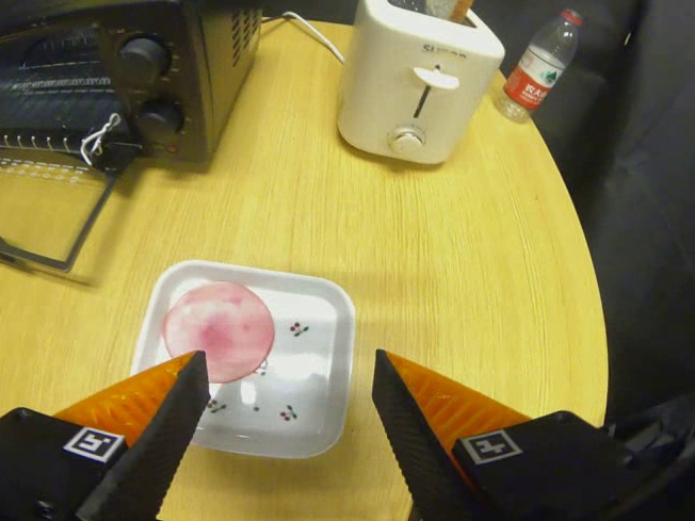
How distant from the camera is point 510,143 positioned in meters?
0.407

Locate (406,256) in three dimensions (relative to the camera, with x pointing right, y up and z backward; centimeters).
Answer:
(5.1, 0.3, -29.3)

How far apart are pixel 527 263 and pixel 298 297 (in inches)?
8.81

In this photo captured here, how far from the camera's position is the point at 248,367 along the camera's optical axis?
22.2cm

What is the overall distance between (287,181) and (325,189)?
37mm

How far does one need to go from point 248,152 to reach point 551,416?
338mm

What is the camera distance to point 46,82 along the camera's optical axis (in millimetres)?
234

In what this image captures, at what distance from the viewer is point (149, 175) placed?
28.3 cm

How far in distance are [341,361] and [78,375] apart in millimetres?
202

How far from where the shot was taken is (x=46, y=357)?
7.27 inches

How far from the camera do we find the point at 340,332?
9.71 inches

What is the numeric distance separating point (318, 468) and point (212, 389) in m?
0.098

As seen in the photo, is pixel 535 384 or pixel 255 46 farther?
pixel 255 46

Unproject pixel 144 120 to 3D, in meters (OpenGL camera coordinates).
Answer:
(-0.155, 0.120, -0.209)

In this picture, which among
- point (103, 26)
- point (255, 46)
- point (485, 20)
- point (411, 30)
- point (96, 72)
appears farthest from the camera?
point (485, 20)

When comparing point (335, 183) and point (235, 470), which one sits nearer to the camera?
point (235, 470)

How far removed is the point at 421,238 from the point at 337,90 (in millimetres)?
247

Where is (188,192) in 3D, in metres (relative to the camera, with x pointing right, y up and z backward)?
(-0.145, 0.069, -0.284)

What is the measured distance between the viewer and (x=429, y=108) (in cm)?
26.5

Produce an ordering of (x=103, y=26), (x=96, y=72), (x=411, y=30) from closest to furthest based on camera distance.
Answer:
(x=103, y=26)
(x=411, y=30)
(x=96, y=72)

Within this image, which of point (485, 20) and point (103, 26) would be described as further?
point (485, 20)

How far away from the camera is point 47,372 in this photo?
0.179 m

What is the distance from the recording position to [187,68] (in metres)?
0.180
